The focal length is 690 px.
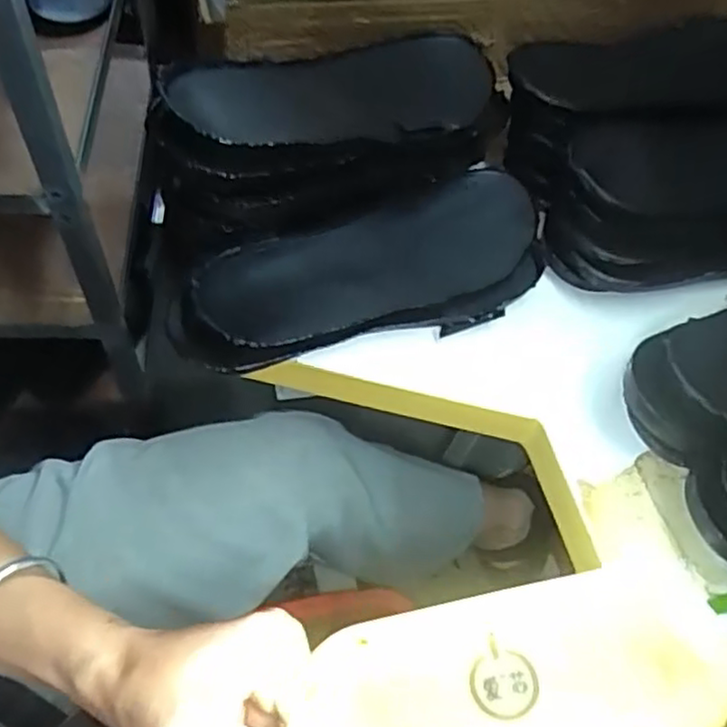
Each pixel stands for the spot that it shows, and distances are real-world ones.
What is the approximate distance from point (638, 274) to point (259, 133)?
0.296 meters

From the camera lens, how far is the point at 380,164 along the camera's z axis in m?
0.493

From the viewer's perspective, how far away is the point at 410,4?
585 millimetres

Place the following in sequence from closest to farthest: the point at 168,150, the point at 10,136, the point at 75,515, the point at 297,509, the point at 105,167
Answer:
the point at 168,150
the point at 75,515
the point at 297,509
the point at 10,136
the point at 105,167

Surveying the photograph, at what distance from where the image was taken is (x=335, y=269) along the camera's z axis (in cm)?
49.6

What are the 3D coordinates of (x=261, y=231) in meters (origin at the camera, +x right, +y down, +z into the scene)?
(-0.073, -0.095, 0.489)

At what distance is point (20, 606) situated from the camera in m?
0.320

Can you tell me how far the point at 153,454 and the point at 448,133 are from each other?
345mm

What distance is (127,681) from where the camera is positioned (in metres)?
0.279

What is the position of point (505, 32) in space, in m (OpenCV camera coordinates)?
(0.129, -0.302, 0.628)

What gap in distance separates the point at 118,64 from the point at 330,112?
79.8cm

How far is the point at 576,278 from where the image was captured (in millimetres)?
535

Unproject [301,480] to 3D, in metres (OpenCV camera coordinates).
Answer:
(-0.052, 0.097, 0.577)

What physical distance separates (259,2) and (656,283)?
0.385 m

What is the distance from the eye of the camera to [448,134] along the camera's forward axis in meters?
0.516

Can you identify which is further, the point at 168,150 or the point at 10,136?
the point at 10,136

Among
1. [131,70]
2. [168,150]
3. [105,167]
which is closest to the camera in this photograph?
[168,150]

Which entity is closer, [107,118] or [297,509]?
[297,509]

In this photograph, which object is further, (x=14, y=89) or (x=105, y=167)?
(x=105, y=167)

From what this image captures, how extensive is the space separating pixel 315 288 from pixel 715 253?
0.315 meters

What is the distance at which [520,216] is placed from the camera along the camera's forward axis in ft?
1.799

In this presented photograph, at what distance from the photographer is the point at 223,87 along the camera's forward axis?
17.66 inches

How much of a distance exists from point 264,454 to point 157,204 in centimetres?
80.6
